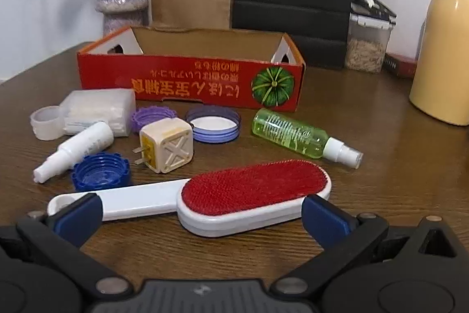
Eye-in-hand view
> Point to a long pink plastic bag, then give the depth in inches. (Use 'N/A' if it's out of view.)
N/A
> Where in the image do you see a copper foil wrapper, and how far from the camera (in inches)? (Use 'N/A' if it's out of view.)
N/A
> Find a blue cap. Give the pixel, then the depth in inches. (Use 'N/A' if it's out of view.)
(x=101, y=171), 10.3 in
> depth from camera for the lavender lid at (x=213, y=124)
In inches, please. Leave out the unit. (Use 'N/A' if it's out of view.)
14.6
